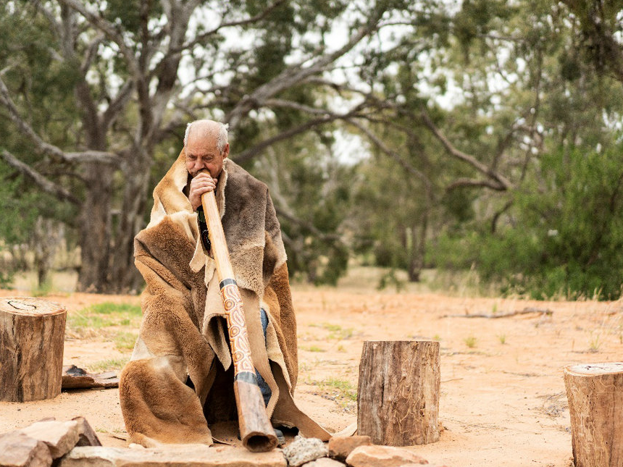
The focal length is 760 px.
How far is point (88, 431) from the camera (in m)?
3.498
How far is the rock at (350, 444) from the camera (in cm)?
346.1
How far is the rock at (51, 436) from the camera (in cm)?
335.5
